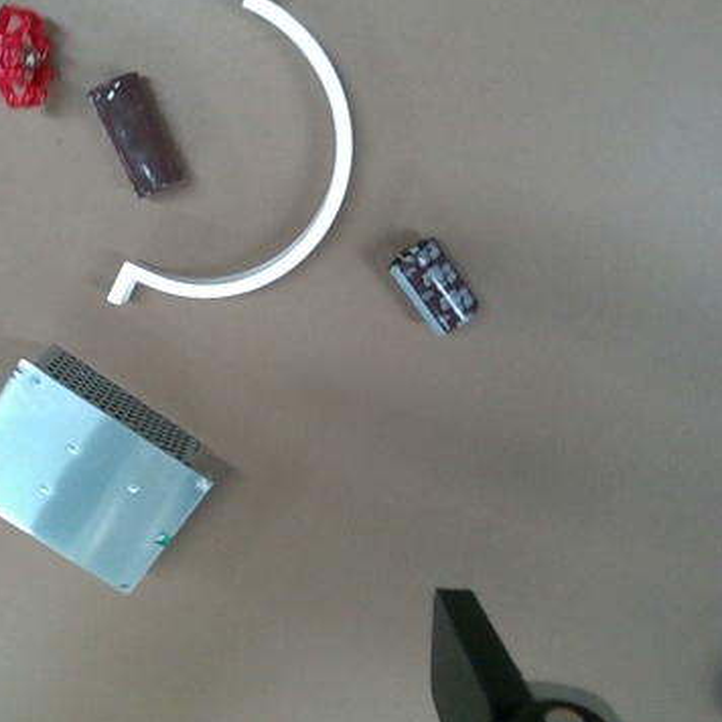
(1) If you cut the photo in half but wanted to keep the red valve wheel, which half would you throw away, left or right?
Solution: right
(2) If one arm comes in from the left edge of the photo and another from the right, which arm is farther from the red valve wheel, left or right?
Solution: right
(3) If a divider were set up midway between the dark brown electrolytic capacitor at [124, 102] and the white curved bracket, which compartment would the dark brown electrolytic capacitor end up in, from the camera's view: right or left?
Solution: left
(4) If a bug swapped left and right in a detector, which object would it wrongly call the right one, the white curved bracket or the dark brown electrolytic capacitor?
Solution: the dark brown electrolytic capacitor
